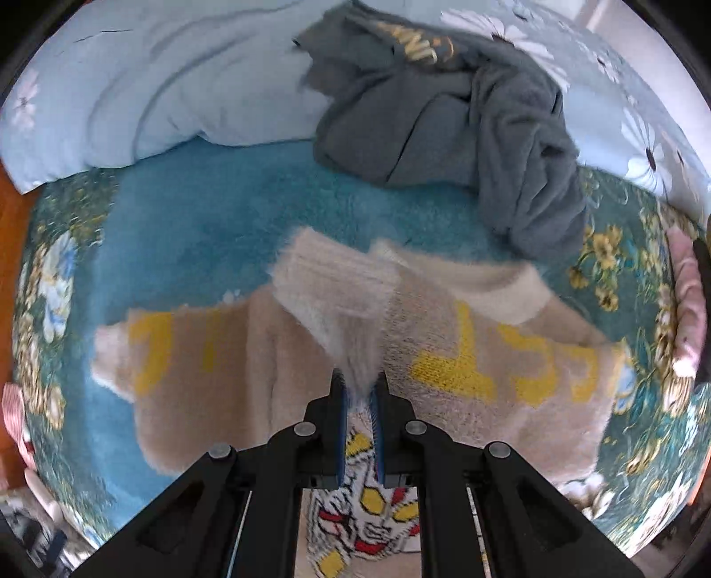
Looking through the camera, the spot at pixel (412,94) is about 8 in away.
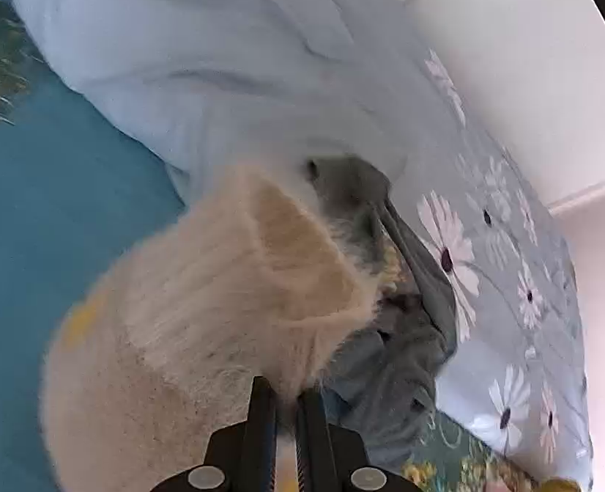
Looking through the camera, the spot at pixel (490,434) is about 26 in away.
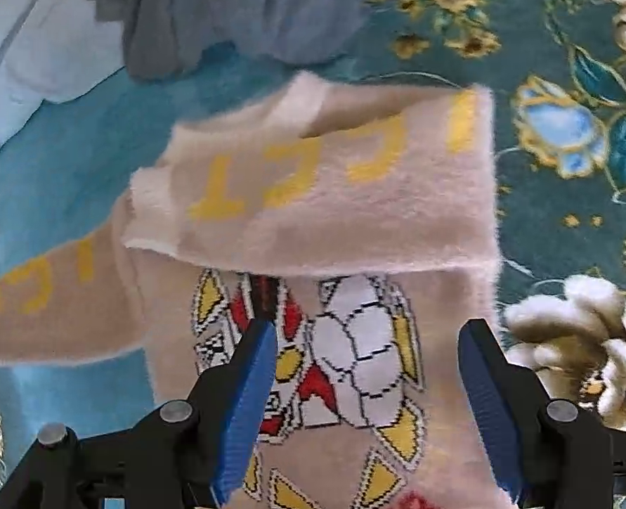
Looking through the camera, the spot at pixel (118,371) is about 16 in away.
